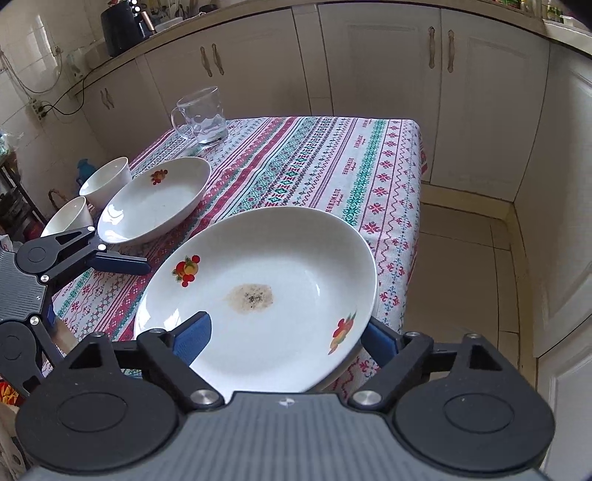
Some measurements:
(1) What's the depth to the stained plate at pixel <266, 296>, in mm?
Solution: 197 millimetres
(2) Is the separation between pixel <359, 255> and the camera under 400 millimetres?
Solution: yes
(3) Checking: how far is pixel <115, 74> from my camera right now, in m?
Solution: 1.02 metres
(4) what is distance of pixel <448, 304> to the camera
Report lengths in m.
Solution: 0.75 metres
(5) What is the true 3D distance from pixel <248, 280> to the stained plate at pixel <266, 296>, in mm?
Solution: 23 millimetres
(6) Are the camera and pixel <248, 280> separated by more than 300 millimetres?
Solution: no
